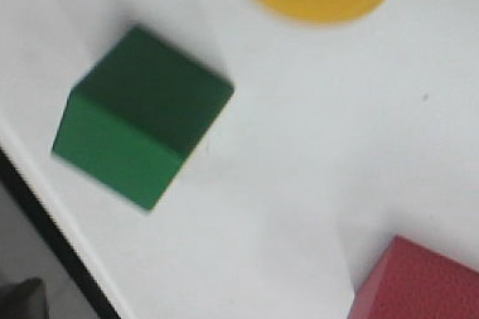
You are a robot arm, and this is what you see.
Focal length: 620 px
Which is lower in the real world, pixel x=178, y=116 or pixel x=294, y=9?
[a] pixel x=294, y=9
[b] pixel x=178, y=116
[b]
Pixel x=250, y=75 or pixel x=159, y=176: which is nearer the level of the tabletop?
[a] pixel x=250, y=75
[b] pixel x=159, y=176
[a]
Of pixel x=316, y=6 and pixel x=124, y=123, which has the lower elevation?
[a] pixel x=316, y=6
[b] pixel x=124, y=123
[b]
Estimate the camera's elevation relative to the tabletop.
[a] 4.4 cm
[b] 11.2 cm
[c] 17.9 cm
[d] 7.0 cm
[c]
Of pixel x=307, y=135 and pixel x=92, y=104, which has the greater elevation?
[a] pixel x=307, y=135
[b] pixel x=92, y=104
[b]
